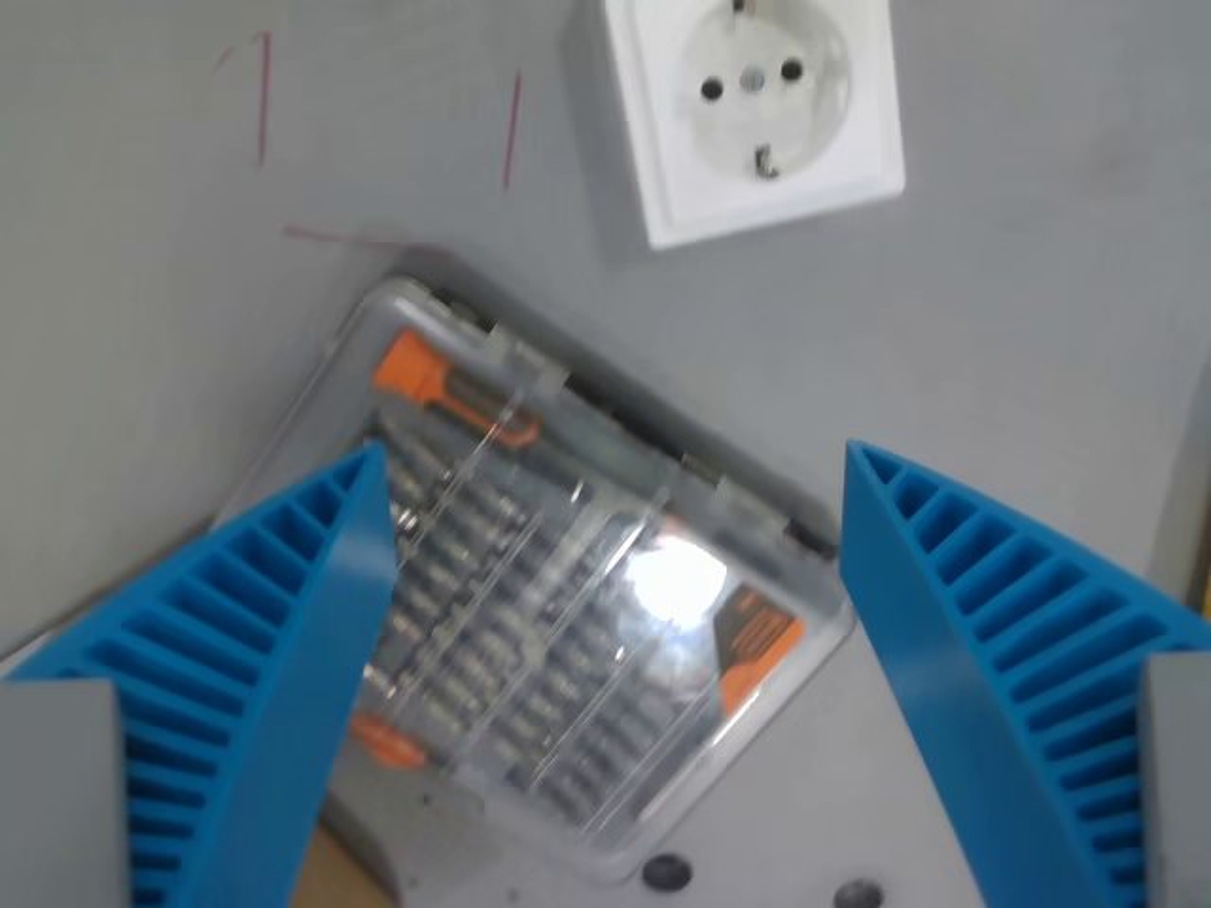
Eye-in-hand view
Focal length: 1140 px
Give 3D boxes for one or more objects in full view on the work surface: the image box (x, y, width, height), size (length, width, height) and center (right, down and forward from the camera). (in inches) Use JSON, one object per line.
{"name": "clear plastic screwdriver set", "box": [227, 280, 626, 598], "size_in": [6.6, 5.3, 1.0], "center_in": [-1.1, 1.7, 13.7]}

